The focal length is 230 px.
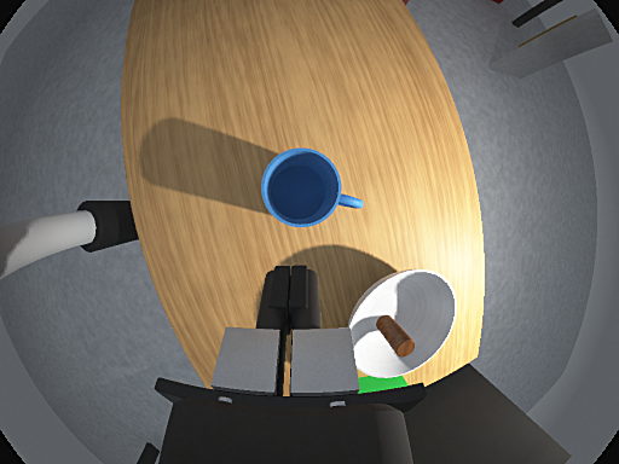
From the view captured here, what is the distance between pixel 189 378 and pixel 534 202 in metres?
2.829

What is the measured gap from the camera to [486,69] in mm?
1034

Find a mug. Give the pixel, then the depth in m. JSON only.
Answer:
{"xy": [304, 187], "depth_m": 0.304}

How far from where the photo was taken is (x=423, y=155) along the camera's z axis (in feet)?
1.044

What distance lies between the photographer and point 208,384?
33.0 cm

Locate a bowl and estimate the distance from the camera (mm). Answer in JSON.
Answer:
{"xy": [412, 311], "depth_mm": 341}

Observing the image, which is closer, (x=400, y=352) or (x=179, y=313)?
(x=400, y=352)

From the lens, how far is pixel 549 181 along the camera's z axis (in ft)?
3.940

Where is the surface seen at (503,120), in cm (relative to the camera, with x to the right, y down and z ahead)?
(140.8, -81.1, 108.8)

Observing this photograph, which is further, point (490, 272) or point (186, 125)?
point (490, 272)

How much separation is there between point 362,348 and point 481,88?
1.786 metres

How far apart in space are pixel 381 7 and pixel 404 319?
59.3cm

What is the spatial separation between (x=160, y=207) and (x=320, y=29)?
389 mm

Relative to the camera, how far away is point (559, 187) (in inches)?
48.38

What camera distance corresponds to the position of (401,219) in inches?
12.84

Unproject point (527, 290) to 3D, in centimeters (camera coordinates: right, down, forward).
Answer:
(188.8, 50.7, 128.5)

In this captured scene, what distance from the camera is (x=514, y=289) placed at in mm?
1254

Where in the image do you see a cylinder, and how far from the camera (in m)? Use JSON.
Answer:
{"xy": [395, 336], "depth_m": 0.275}

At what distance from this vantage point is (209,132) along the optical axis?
11.23 inches
